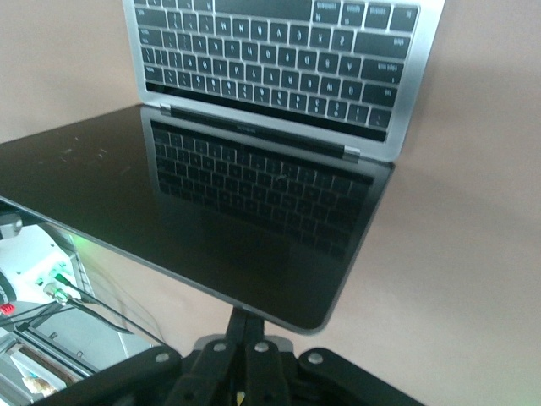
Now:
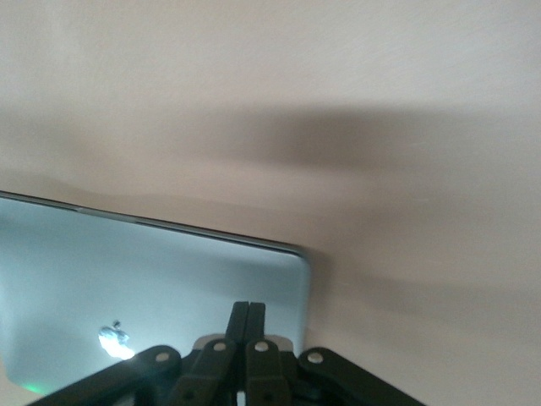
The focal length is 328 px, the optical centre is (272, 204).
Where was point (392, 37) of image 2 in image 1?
out of view
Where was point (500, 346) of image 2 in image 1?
out of view
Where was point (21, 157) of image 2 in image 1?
out of view
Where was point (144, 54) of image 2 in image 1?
out of view
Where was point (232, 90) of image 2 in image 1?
out of view
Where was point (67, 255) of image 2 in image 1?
out of view
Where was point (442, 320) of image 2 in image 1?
out of view
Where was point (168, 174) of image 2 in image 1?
out of view
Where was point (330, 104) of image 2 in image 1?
out of view
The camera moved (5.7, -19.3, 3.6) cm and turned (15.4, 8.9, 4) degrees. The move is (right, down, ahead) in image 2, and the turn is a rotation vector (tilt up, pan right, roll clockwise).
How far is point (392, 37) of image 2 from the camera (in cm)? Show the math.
In image 1: out of view, so can't triangulate
Depth by eye ≈ 16.2 cm
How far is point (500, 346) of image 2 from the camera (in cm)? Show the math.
In image 1: out of view, so can't triangulate
Depth by eye ≈ 19.1 cm
